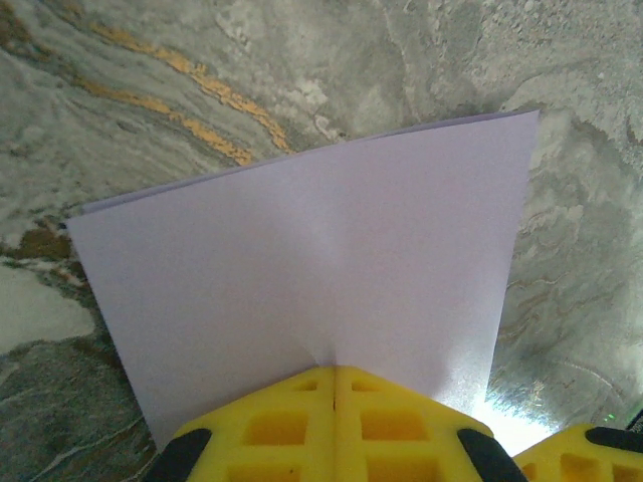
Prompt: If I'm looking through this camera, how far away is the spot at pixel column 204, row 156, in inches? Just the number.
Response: 2.4

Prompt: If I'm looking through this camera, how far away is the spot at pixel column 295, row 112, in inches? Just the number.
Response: 2.6

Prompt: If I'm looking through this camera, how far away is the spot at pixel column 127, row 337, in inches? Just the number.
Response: 2.4

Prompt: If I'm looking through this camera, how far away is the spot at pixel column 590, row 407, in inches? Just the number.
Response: 9.7

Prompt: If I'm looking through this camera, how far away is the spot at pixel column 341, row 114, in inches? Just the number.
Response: 2.8

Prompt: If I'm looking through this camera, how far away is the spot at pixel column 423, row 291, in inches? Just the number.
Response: 4.0

